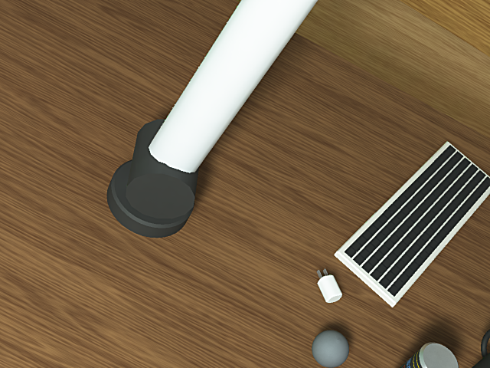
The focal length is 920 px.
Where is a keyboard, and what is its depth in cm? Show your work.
Location: (416, 224)
Edges: (391, 197), (444, 245)
Size in the image = √((444 - 391)² + (245 - 197)²) = 72 px
Real size ≈ 12.8 cm
Depth = focal length × real size / size in the image = 920 × 12.8 / 72 = 163.6 cm
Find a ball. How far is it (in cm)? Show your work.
Location: (330, 349)
Edges: (311, 348), (348, 348)
Size in the image = 348 - 311 = 37 px
Real size ≈ 5.5 cm
Depth = focal length × real size / size in the image = 920 × 5.5 / 37 = 136.8 cm
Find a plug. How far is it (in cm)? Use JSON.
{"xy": [328, 287], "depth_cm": 147.8}
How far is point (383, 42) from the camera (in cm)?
329.1
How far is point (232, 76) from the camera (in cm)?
120.8
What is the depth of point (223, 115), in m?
1.267
